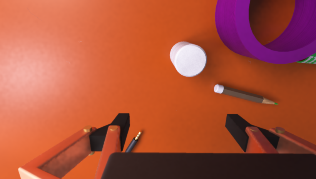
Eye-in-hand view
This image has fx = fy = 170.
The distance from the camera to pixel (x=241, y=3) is 5.4in.
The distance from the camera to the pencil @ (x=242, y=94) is 8.1in.
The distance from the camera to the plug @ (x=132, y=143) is 8.9in.
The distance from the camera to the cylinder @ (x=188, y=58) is 6.0in.
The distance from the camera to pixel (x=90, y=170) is 9.8in.
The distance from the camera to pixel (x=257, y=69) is 8.1in.
